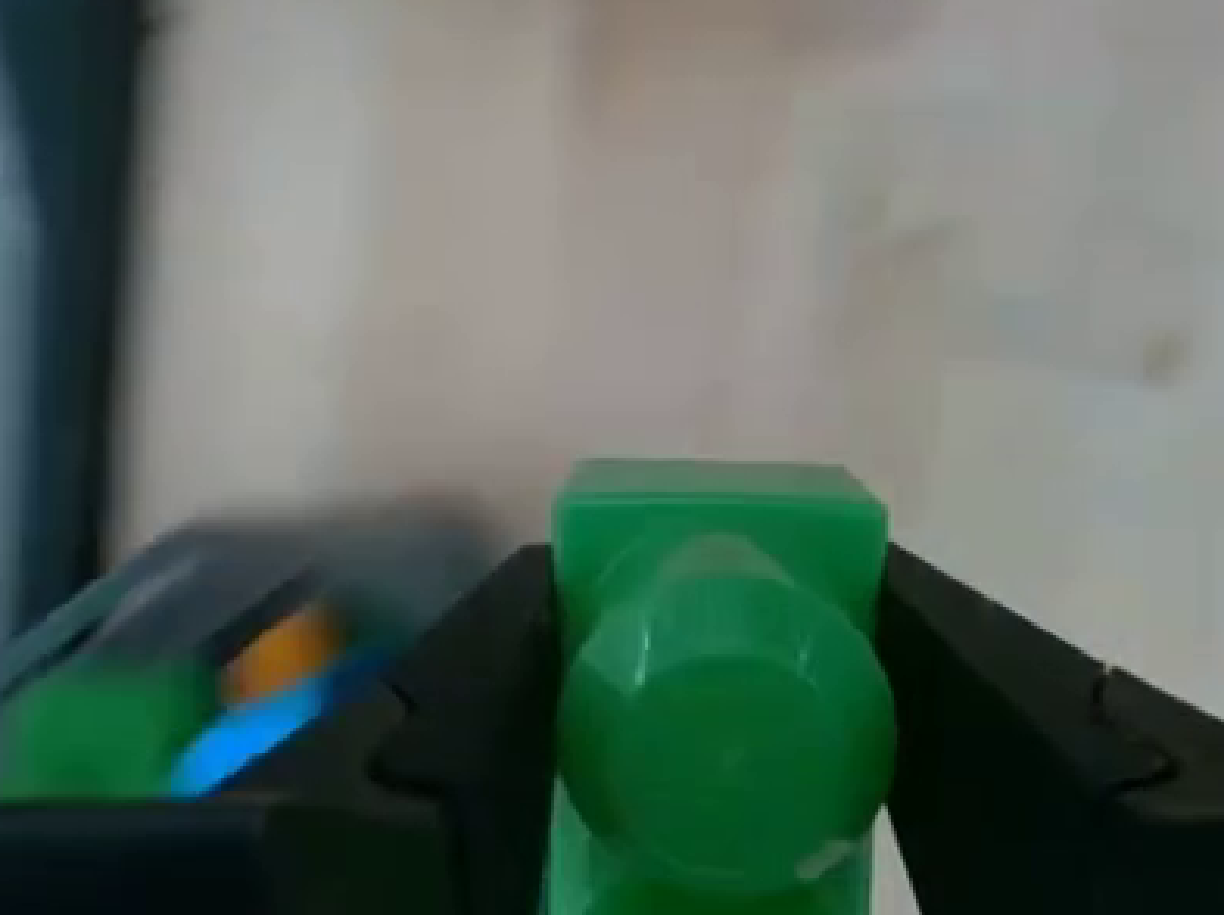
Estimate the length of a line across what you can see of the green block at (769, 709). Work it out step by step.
Physical span ≈ 2.7 cm
Endpoints: (557, 704), (893, 713)
Span in pixels = √((893 - 557)² + (713 - 704)²) = 336 px
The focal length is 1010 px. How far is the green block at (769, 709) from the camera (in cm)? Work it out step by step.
Distance from the camera = focal length × physical span / span in pixels = 1010 × 2.7 / 336 = 8.1 cm
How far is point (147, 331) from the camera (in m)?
0.267
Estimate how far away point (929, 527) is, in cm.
22.1
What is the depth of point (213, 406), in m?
0.264
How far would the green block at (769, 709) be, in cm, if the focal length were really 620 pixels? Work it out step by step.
Distance from the camera = focal length × physical span / span in pixels = 620 × 2.7 / 336 = 5.0 cm
